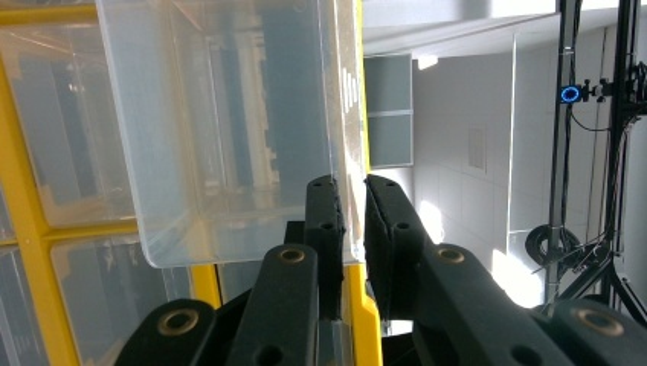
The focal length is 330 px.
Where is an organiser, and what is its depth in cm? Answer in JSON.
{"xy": [52, 54], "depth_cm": 18.2}
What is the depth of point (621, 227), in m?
1.259
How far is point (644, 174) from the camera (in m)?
1.499
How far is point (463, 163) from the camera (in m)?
2.565
